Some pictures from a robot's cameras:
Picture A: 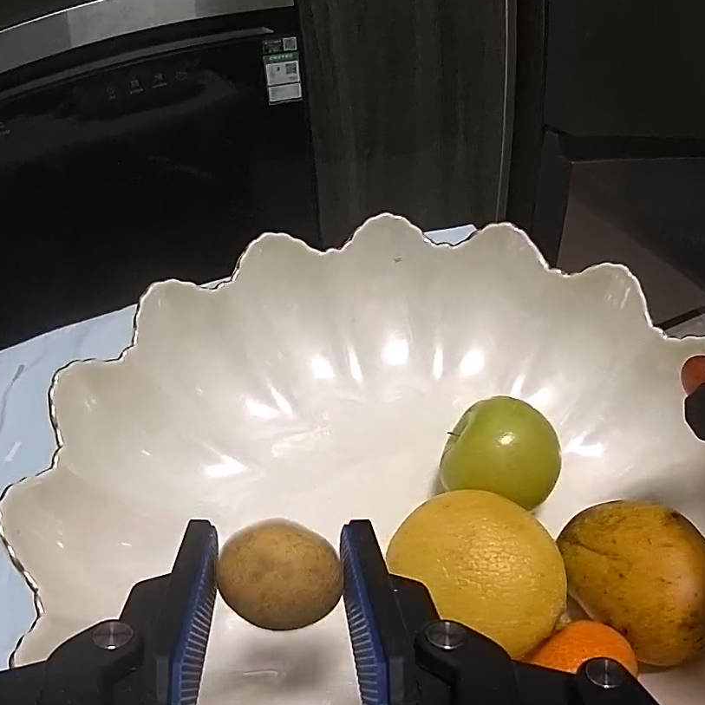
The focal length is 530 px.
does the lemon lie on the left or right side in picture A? Right
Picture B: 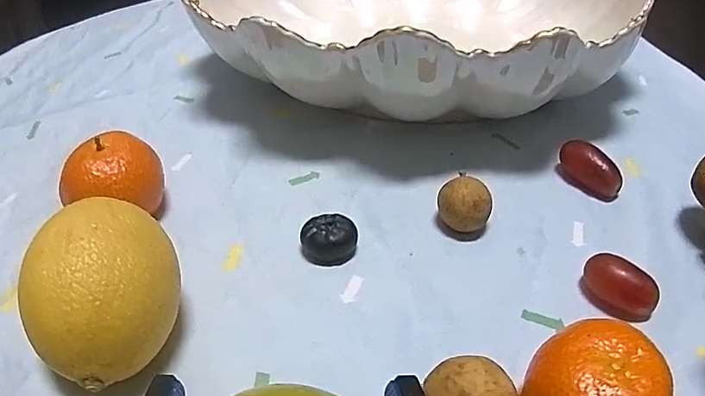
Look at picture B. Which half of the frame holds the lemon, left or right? Left
